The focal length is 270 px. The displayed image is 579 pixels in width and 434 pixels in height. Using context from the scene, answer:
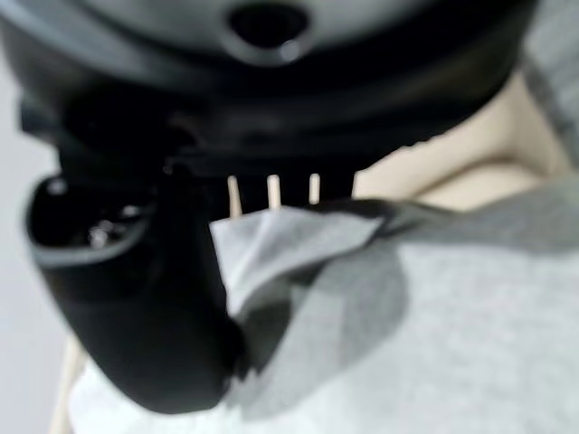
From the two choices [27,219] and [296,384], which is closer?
[27,219]

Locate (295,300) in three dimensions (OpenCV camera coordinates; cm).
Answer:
(0.2, 2.6, 9.6)

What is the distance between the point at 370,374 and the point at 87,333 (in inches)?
3.12

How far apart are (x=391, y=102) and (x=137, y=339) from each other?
88 mm

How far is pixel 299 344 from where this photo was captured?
91 millimetres

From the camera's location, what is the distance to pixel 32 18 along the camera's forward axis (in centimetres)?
3.9

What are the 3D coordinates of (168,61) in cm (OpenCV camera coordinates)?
(-2.0, -2.7, 4.5)

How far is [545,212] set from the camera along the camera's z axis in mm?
84

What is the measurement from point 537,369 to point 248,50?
0.094 meters

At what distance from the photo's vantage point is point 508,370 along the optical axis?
2.66 inches

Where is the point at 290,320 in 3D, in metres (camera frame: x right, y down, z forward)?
(0.001, 0.033, 0.095)

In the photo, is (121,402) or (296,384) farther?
(121,402)

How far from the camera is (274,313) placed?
9.8 centimetres

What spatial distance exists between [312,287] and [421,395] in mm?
43

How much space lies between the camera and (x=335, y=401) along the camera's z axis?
8.0 centimetres

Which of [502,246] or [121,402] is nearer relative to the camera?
[502,246]

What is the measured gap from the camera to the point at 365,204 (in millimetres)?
108

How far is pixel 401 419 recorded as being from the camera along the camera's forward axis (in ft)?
0.236

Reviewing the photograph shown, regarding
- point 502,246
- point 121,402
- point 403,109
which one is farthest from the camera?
point 121,402

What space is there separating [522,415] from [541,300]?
2.9 cm

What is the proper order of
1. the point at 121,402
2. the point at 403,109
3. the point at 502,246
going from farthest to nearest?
the point at 121,402, the point at 502,246, the point at 403,109

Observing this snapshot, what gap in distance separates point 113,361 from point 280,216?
7.6 cm

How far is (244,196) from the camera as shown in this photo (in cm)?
11.9
